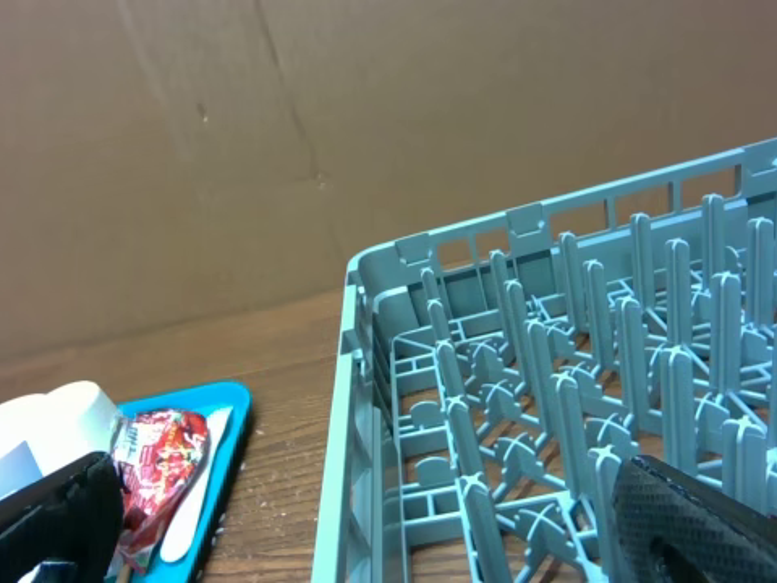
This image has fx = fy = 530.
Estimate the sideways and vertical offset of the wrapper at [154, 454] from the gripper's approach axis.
15.8 cm to the left, 19.8 cm down.
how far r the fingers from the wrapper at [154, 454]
34.0 cm.
